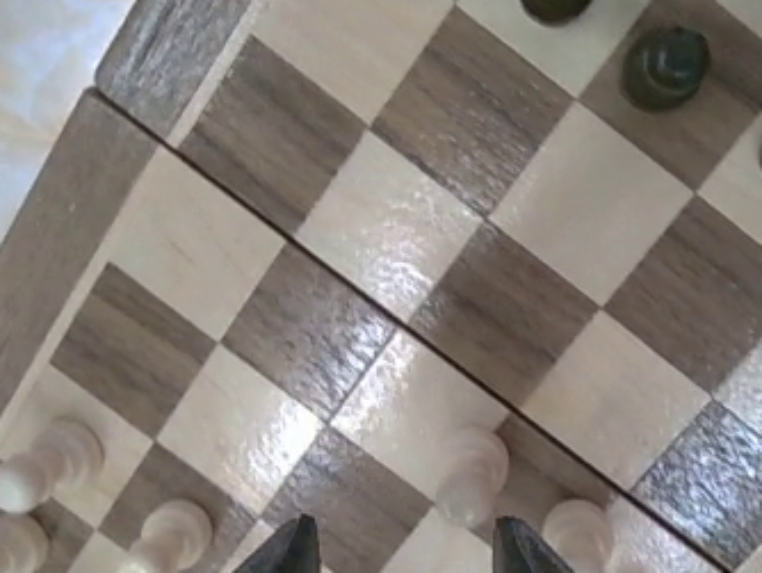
Which horizontal direction does the board at pixel [386, 224] take toward the pawn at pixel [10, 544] in this image, right or left?
=> left
Say the robot moves its gripper 0.04 m forward in the direction it's pointing. Would the fingertips end up short of where they'd be level with the board at pixel [386, 224]? (yes/no)
=> yes
If someone slid the pawn over to the board at pixel [386, 224], would it travel up or down in the frame?
=> up
